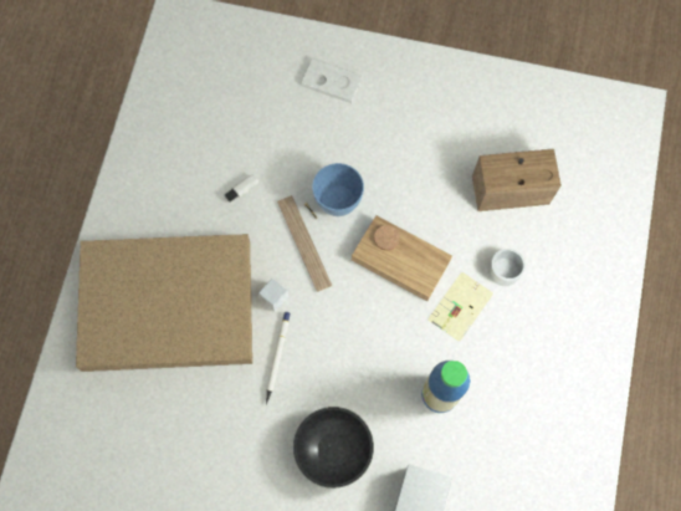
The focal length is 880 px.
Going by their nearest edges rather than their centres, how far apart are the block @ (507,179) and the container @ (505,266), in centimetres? About 6.9 centimeters.
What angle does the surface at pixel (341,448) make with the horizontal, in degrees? About 0 degrees.
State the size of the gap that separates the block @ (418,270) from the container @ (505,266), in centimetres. About 5.3 centimeters.
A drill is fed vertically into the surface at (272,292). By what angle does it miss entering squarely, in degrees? About 1 degree.
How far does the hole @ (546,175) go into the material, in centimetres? About 0.4 centimeters.
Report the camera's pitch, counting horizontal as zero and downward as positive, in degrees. About 71 degrees.
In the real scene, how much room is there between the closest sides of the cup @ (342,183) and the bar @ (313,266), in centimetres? About 3.0 centimeters.
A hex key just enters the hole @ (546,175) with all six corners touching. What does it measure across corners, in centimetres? About 1.7 centimeters.
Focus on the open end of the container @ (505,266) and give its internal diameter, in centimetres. About 4.0 centimeters.
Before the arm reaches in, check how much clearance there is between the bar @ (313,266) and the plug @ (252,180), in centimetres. About 3.8 centimeters.
